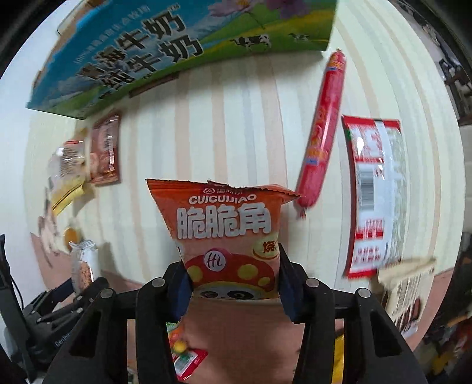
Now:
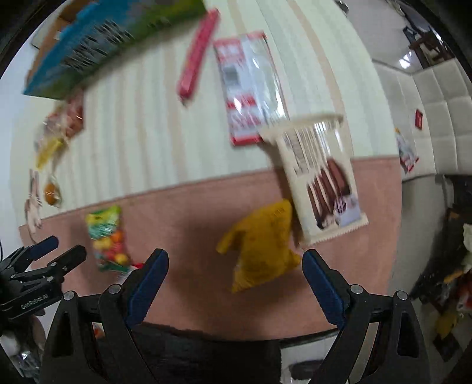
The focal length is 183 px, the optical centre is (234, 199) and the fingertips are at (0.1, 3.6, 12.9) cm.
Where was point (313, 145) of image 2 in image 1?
[413, 289]
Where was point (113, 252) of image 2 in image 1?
[170, 341]
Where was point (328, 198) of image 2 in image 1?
[402, 325]
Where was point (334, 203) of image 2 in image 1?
[403, 327]
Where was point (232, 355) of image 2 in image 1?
out of view
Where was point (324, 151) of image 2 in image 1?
[417, 292]
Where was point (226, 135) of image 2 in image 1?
[340, 264]
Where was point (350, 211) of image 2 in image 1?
[410, 330]
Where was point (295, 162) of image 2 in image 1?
[396, 306]
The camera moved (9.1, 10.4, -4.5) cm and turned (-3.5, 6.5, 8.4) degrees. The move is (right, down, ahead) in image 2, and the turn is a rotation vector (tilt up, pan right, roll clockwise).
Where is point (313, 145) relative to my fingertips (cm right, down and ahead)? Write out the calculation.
In image 1: (413, 289)
Lens distortion: too large to triangulate
Depth ≈ 15.7 cm
Right of the camera ≈ 7.5 cm
Down from the camera ≈ -5.1 cm
Offset = (right, down, depth) - fingertips = (7.5, -5.1, 15.7) - (0.1, 3.6, 12.9) = (7.4, -8.7, 2.8) cm
Between the fingers? no
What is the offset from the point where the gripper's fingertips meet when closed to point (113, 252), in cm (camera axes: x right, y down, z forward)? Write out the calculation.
In image 1: (170, 341)
Lens distortion: too large to triangulate
Depth ≈ 21.4 cm
Right of the camera ≈ -17.6 cm
Down from the camera ≈ 7.7 cm
Offset = (right, down, depth) - fingertips = (-17.6, 7.7, 21.4) - (0.1, 3.6, 12.9) = (-17.7, 4.1, 8.5) cm
Between the fingers? no
